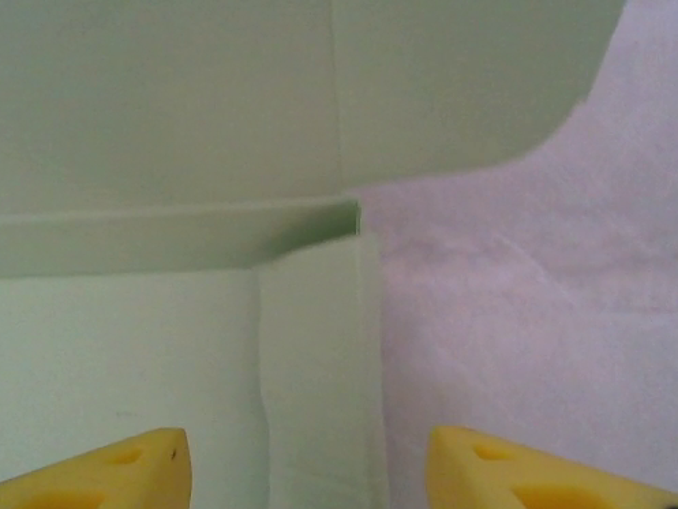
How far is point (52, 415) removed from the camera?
146 millimetres

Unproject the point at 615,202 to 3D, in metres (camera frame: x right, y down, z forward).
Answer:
(0.075, -0.014, 0.151)

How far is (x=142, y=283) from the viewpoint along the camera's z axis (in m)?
0.152

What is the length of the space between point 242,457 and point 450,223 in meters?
0.086

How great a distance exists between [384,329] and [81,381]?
0.087 meters

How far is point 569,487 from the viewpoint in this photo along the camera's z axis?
0.240 ft

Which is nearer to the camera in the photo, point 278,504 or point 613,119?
point 278,504

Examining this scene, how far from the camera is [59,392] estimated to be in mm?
147

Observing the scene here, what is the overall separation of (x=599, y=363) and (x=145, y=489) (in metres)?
0.120

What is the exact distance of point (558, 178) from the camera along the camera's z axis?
6.00 inches

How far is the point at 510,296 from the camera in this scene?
14.8 cm

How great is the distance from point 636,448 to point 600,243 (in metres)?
0.053

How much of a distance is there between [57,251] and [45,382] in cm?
4.0

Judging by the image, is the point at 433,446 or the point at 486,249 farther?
the point at 486,249

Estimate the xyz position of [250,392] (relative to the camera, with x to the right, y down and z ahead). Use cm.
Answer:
(-2.4, 3.8, 14.6)

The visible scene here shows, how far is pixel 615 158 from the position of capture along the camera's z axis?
153 mm

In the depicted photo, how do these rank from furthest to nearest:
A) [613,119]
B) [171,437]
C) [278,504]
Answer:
[613,119], [278,504], [171,437]

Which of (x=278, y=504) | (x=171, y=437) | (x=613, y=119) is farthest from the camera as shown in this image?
(x=613, y=119)

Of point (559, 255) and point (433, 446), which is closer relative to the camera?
point (433, 446)

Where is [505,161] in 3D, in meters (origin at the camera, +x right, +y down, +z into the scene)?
(0.046, -0.026, 0.152)

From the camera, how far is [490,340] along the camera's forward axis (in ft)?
0.480

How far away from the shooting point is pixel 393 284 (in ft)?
0.490

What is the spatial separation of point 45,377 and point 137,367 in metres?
0.028
